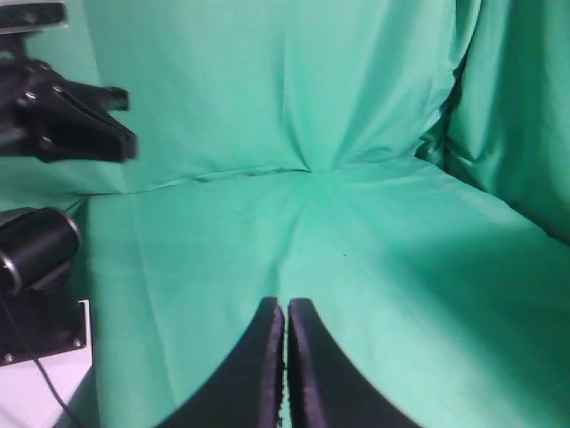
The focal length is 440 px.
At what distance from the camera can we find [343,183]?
3.073 ft

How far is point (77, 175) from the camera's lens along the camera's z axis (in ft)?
2.674

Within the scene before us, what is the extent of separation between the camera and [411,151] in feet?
3.529

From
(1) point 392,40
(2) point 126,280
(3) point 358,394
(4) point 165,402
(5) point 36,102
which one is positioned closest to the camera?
(3) point 358,394

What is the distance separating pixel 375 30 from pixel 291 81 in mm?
187

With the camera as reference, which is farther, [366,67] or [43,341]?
[366,67]

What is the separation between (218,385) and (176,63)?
2.446ft

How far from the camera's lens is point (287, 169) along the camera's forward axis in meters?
0.961

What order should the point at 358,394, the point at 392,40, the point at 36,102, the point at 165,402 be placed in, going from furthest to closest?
the point at 392,40
the point at 165,402
the point at 36,102
the point at 358,394

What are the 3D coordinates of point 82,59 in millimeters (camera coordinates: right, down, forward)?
(-326, -221, 703)

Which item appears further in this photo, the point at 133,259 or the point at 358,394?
the point at 133,259

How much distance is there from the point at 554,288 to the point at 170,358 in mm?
560

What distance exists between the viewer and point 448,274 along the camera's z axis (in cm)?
67.7

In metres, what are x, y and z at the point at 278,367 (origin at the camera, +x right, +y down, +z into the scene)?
(-0.002, 0.034, 0.089)

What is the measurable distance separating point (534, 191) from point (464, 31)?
13.64 inches

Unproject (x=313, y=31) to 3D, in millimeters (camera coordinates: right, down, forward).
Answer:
(49, -302, 799)

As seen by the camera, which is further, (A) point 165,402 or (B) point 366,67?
(B) point 366,67

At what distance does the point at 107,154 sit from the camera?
311 mm

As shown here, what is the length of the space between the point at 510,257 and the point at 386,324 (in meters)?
0.294

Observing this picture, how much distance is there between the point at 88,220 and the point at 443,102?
77.8 cm

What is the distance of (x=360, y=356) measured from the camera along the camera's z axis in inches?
20.55

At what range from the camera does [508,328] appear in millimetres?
580

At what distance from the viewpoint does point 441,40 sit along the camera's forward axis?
89.2 centimetres
